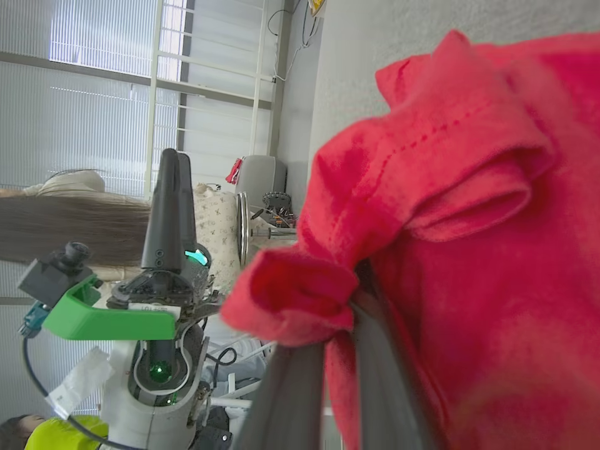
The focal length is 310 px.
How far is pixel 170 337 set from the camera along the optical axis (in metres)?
0.22

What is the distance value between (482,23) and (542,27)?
3.7 centimetres

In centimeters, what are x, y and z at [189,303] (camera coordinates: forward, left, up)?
(23.8, 8.2, -5.9)

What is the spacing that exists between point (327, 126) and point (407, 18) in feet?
0.52

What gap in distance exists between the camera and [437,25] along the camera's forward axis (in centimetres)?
17.4

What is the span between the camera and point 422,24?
18.9cm

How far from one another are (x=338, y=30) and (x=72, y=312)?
36.7 centimetres

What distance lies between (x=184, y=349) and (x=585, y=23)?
31.0 centimetres

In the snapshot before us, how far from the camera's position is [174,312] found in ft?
0.73

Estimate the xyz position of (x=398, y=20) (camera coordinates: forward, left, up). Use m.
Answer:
(0.217, -0.073, 0.151)

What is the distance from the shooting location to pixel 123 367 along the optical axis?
24.4 centimetres

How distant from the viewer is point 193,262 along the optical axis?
0.849 feet

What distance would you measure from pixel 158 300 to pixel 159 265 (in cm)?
2.5

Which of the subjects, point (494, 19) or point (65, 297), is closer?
point (494, 19)

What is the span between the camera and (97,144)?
203.3cm

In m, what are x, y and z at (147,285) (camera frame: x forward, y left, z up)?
(0.229, 0.109, -0.043)

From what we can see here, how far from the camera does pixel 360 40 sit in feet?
0.93

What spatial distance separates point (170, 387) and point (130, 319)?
0.259ft

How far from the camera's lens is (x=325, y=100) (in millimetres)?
375
